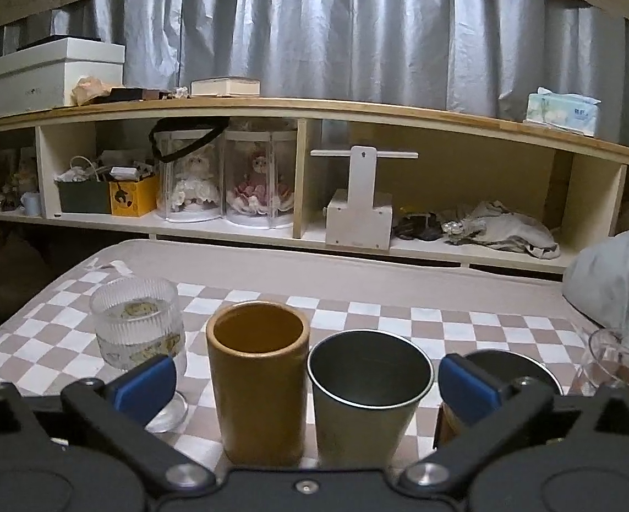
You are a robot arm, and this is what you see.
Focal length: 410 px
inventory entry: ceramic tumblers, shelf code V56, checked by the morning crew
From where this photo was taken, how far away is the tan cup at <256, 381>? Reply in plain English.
Roughly 24.9 cm.
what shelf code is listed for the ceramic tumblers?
the shelf code listed is V56.
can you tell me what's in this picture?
a dark gripper with blue pads is open in front of several cups and glasses, with a wooden shelf holding dolls in clear cases and other odds and ends behind them.
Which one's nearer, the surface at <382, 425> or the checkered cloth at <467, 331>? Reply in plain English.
the surface at <382, 425>
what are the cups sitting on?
they're on a checkered cloth in white and brownish squares.
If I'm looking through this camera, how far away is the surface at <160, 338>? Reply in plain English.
Maybe 28.3 cm.
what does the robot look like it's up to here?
picking up or sorting cups
